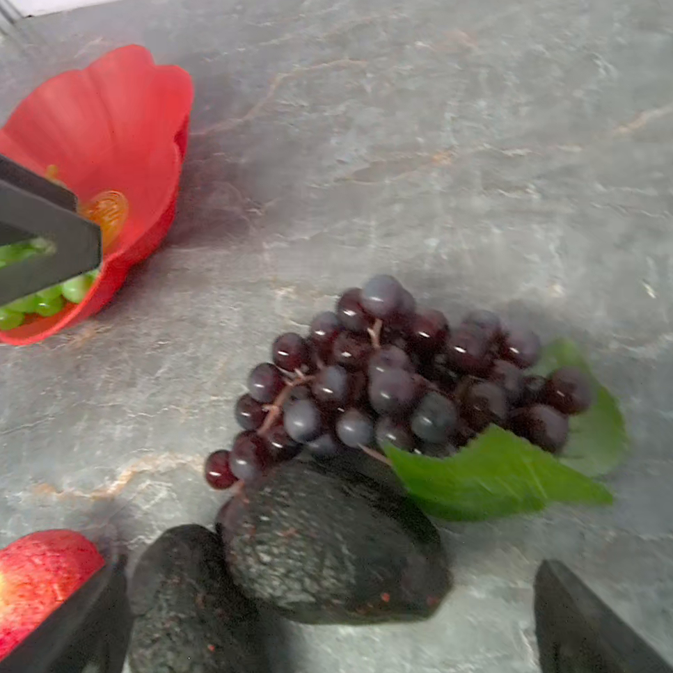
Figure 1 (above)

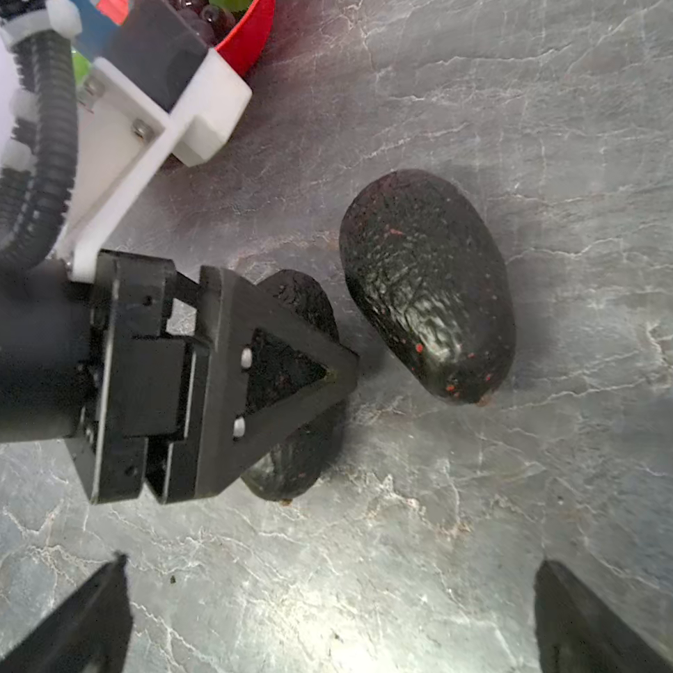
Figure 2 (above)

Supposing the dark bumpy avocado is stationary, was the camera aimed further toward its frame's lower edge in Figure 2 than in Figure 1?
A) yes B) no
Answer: A
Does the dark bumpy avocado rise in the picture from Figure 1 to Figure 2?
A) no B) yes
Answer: B
